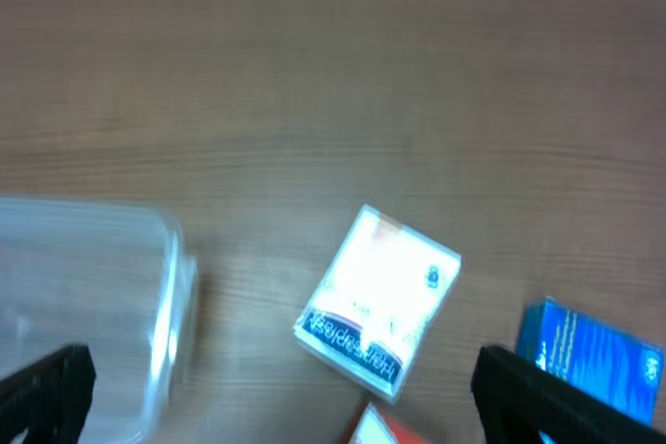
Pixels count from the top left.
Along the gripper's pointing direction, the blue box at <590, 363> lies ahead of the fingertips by 13.6 cm.
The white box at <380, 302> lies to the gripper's right.
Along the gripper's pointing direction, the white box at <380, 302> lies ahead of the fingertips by 16.1 cm.
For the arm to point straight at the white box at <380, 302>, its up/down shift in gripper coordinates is 9.8 cm down.
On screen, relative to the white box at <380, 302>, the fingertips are lower.
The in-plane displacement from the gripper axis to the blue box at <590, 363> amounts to 21.4 cm to the right and 13.1 cm down.
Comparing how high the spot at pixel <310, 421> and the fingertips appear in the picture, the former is lower.
